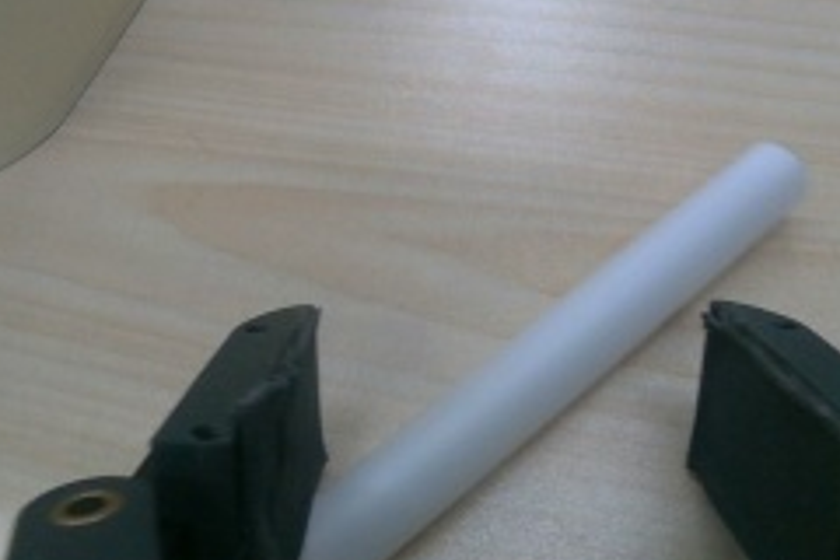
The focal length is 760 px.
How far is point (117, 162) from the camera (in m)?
0.142
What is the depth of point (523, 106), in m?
0.146
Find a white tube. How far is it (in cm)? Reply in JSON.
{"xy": [376, 505], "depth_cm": 9.5}
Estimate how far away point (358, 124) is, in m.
0.145
